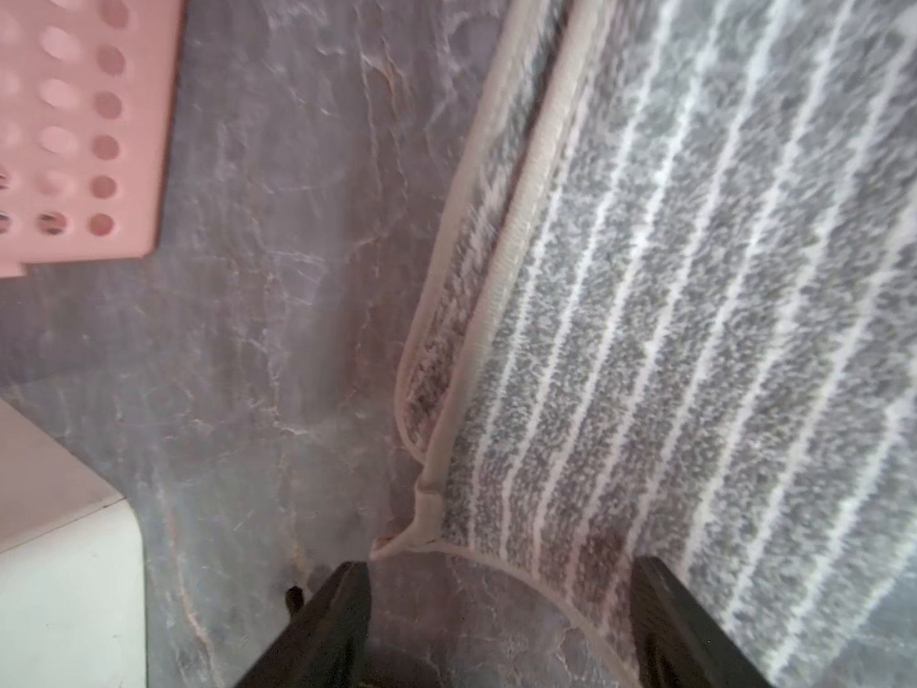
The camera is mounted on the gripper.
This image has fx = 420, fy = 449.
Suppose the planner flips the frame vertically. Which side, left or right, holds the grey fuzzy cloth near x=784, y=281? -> right
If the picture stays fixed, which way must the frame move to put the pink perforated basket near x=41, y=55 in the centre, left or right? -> left
